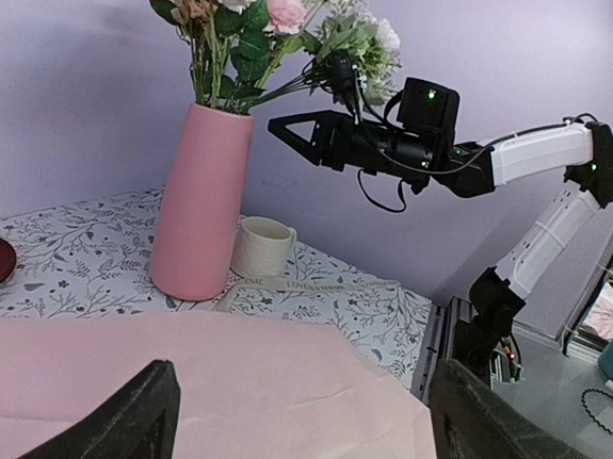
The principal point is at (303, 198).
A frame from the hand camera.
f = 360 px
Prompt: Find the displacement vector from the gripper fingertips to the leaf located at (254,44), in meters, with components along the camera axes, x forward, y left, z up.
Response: 0.287, 0.056, 0.225

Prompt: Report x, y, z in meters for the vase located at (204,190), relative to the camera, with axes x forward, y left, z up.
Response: 0.445, 0.125, 0.011

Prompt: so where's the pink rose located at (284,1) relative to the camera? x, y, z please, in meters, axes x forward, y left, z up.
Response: 0.369, 0.022, 0.223

